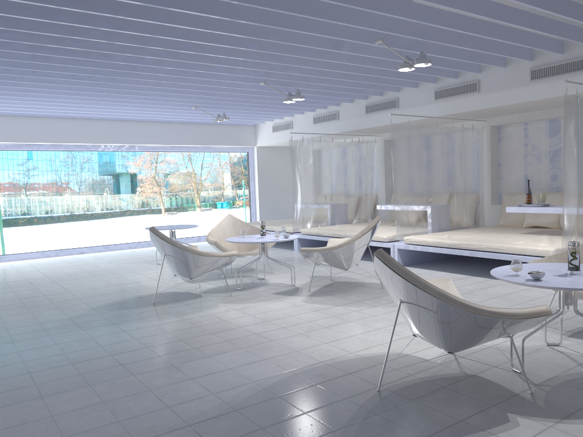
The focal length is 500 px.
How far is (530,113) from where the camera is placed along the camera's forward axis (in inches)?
276

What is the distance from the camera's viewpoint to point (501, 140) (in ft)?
25.0

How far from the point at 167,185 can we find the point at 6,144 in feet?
12.7

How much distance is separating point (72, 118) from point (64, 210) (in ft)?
8.06

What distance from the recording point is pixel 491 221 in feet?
25.1

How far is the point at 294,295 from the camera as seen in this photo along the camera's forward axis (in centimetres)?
508

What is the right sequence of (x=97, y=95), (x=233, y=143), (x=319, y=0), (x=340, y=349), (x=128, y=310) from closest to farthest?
(x=340, y=349) < (x=319, y=0) < (x=128, y=310) < (x=97, y=95) < (x=233, y=143)

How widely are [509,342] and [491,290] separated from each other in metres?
1.68

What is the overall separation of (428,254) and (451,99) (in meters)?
2.14

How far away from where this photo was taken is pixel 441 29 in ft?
16.3

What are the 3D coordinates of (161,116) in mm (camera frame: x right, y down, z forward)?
(-2445, -1910, 9490)

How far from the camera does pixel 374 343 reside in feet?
11.4

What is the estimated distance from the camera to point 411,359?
3125 millimetres

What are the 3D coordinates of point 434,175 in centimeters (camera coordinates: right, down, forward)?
(197, -59, 696)

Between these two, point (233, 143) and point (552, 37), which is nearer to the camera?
point (552, 37)

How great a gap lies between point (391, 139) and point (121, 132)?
5404 mm

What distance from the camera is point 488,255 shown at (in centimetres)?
543

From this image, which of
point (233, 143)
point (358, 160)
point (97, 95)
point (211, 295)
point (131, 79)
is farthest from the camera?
point (233, 143)

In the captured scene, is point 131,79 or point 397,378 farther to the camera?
point 131,79

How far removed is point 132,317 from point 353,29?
3.34 m

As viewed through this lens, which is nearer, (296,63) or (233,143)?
(296,63)

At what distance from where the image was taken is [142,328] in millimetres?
4089

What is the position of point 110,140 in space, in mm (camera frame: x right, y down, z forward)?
(-3346, -1449, 9345)
